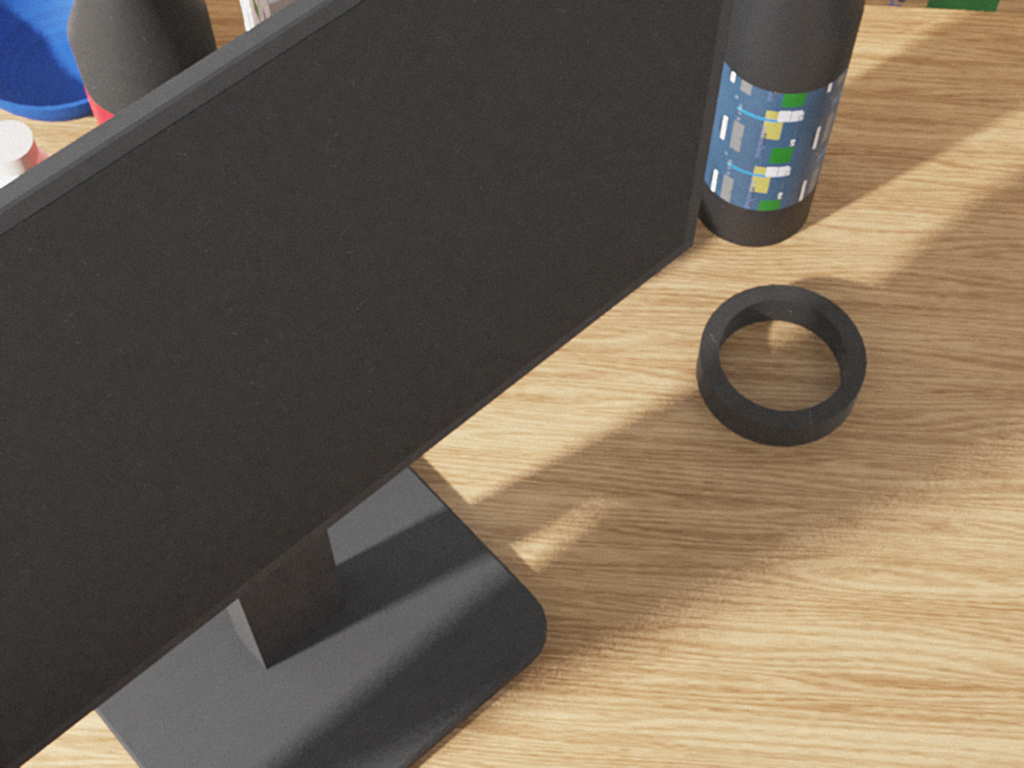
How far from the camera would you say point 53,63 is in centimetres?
109.5

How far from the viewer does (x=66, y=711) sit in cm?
71.9

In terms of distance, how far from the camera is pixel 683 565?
920 mm

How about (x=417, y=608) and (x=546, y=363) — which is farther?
(x=546, y=363)

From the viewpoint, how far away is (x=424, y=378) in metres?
0.74

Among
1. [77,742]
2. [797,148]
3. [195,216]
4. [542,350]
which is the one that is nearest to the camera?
[195,216]

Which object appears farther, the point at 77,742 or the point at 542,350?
the point at 77,742

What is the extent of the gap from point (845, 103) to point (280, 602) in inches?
20.42

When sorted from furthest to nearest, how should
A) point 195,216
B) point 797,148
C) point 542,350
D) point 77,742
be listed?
1. point 797,148
2. point 77,742
3. point 542,350
4. point 195,216

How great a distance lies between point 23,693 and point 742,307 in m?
0.49

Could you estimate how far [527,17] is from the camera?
1.942 ft

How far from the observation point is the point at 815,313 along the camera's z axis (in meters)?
0.98

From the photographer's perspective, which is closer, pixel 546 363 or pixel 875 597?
pixel 875 597

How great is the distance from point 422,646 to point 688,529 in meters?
0.17

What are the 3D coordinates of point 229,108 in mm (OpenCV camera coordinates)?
(-88, -86, 507)

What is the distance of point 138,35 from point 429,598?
0.34 meters

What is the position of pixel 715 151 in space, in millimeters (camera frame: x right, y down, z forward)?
(121, -139, 970)

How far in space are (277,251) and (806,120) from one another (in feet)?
1.42

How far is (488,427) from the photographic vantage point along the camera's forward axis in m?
0.96

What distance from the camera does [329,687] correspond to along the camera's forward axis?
2.870 feet

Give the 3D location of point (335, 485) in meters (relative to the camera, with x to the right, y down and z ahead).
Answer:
(-0.082, 0.047, 0.754)

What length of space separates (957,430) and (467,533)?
298mm

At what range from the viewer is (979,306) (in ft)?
3.30
